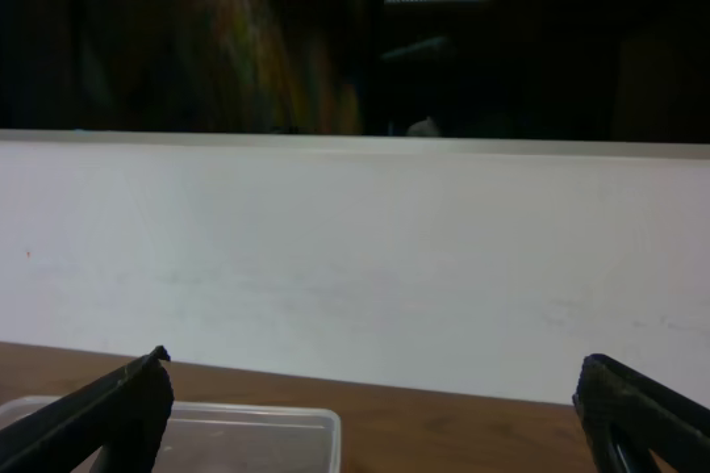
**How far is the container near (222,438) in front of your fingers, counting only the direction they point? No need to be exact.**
218 millimeters forward.

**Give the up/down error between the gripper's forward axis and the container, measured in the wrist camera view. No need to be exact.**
Move 277 millimeters down.

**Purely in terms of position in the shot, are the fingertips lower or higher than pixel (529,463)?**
In the shot, the fingertips appear higher than pixel (529,463).

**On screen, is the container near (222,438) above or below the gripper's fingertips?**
In the frame, the container near (222,438) is below the gripper's fingertips.

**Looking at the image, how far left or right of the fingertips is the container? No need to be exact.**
Approximately 143 millimeters to the left.

